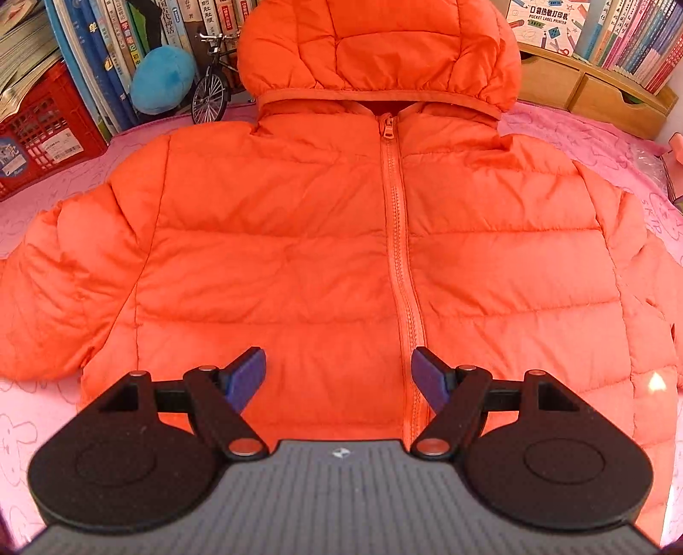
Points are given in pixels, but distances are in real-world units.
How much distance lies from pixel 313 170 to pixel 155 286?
154mm

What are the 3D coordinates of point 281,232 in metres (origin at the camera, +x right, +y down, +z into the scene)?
(-0.045, -0.033, 0.232)

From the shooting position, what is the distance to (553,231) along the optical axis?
217mm

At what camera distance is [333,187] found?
9.52 inches

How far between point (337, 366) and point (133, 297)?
6.46 inches

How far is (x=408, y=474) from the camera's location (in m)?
0.05

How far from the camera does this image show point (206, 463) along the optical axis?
5.1 cm

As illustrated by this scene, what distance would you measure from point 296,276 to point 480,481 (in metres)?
0.18

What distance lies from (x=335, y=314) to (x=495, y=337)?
106mm

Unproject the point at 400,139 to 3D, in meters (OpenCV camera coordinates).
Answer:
(0.050, -0.120, 0.258)

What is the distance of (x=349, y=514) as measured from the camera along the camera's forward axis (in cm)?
4.1

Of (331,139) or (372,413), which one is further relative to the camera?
(331,139)

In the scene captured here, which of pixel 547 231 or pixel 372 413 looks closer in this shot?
pixel 372 413

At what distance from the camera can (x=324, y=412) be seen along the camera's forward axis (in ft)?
0.58

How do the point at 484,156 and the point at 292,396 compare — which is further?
the point at 484,156

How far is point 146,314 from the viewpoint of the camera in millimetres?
205

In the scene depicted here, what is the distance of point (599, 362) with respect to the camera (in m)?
0.17

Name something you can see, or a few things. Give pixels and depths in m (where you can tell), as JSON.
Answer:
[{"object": "worktop", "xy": [25, 410]}, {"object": "orange quilted hooded puffer jacket", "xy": [299, 222], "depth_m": 0.232}]
